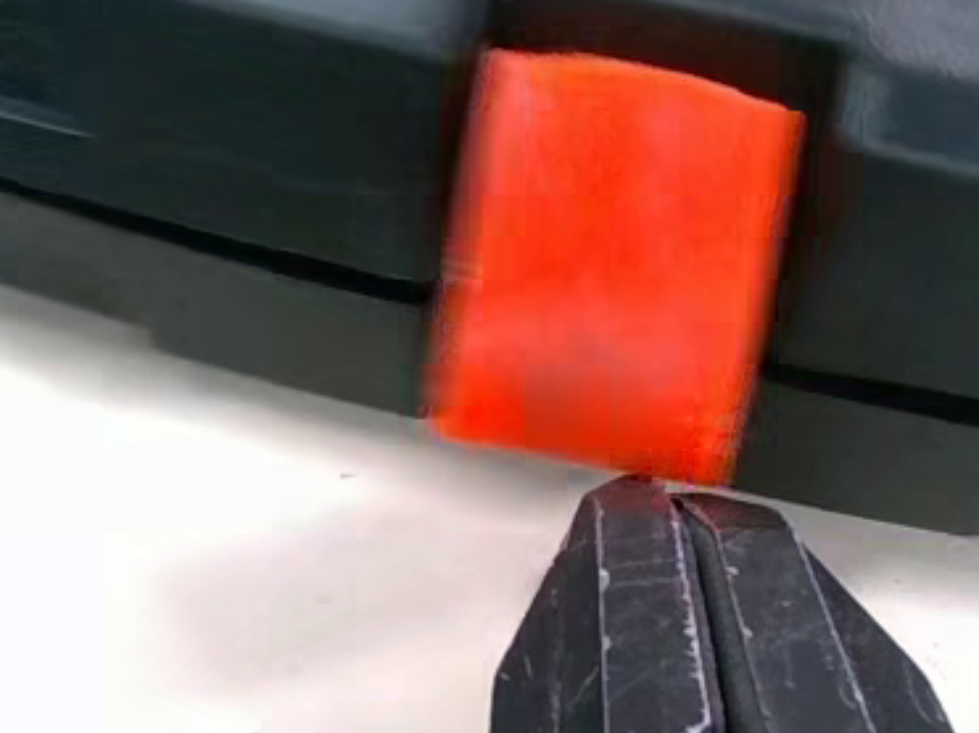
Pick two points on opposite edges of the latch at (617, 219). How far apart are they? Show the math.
True span ~ 3.7 cm
Edges: (573, 463), (646, 63)
Span in the image = sqrt((646 - 573)**2 + (463 - 63)**2) = 407 px
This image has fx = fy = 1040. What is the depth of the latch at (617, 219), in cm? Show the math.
Depth = focal length * true span / span in the image = 1040 * 3.7 / 407 = 9.5 cm
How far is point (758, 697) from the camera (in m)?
0.063
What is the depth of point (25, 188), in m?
0.106
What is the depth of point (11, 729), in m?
0.105
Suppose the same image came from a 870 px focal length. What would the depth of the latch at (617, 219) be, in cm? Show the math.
Depth = focal length * true span / span in the image = 870 * 3.7 / 407 = 7.9 cm
